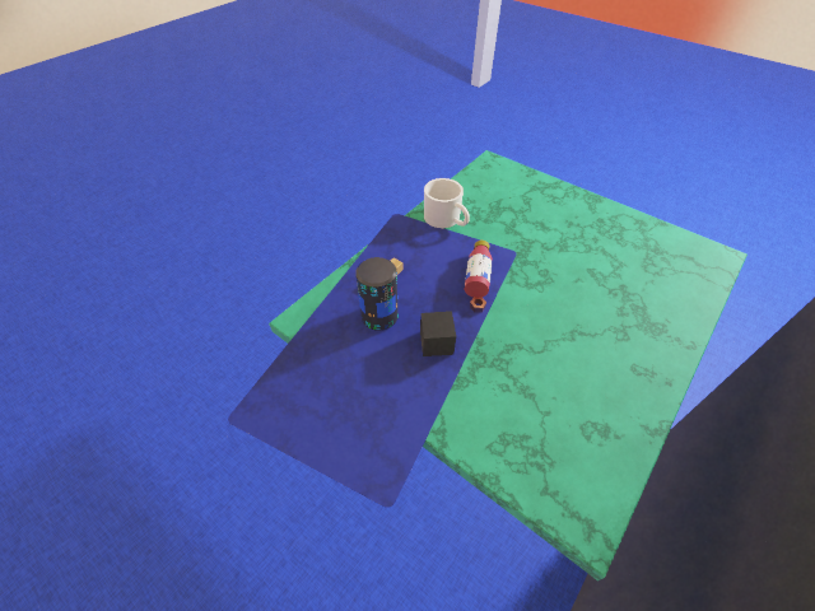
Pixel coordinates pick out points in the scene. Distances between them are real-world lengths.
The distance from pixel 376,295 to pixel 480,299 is 212 millimetres.
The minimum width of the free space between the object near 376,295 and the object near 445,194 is 237 millimetres.
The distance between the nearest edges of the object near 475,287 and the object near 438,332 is 85 millimetres.
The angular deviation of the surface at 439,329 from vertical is 90 degrees.
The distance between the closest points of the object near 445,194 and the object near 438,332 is 254 millimetres.
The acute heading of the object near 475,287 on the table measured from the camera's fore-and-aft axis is 11 degrees.
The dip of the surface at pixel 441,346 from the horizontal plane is 90 degrees.
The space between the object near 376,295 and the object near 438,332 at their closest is 46 millimetres.
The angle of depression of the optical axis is 50 degrees.
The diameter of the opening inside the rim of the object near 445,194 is 72 millimetres.
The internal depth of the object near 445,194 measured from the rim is 66 millimetres.
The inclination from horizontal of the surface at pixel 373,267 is 0 degrees.
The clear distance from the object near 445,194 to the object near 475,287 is 56 millimetres.
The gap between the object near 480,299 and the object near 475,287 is 8 millimetres.
